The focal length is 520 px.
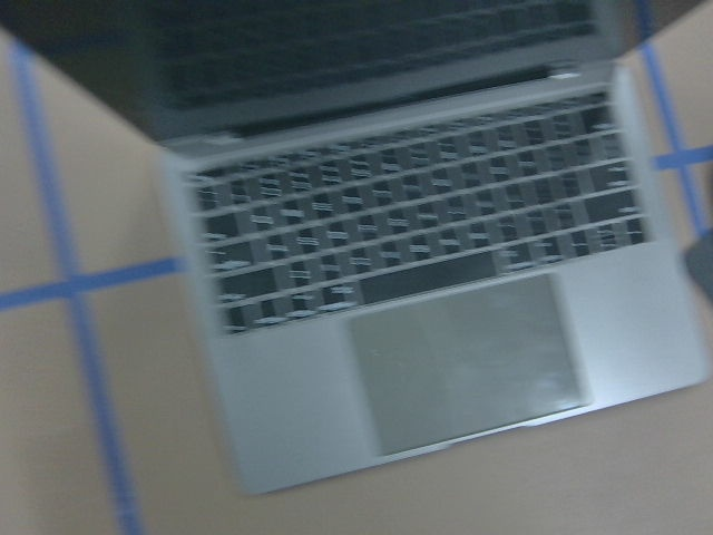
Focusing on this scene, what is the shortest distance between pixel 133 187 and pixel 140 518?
0.648ft

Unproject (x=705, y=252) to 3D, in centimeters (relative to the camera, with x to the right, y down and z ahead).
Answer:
(22.9, -1.1, 33.9)

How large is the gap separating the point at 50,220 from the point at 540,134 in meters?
0.307

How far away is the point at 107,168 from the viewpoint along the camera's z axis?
1.032ft

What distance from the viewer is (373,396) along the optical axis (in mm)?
312

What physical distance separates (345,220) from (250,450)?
14.9cm

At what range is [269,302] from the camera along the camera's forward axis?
31.0 cm

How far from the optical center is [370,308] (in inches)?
12.33

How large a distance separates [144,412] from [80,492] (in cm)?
5.9

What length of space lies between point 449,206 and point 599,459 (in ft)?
0.608

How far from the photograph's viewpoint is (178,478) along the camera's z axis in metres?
0.307

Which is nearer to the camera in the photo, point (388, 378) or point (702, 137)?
point (388, 378)

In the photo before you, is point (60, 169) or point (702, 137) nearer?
point (60, 169)

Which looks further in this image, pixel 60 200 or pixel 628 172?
pixel 628 172

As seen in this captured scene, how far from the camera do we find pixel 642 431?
1.078 ft

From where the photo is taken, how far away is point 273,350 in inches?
12.18

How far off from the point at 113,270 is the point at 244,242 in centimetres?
8.1

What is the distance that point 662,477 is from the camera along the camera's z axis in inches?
12.90

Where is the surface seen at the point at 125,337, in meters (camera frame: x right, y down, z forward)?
(-0.139, 0.040, 0.310)

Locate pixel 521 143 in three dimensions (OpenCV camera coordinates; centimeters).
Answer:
(10.5, -8.0, 32.7)

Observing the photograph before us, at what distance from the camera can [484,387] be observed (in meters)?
0.318
